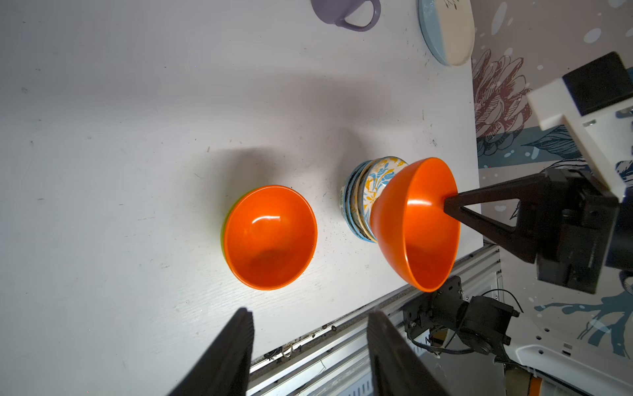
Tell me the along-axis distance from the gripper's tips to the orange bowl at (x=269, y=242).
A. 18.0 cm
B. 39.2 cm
A. 18.0 cm
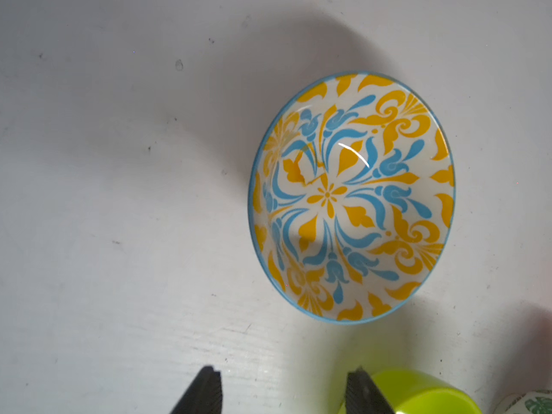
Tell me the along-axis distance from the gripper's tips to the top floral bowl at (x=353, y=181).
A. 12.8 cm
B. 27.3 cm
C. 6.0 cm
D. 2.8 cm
A. 12.8 cm
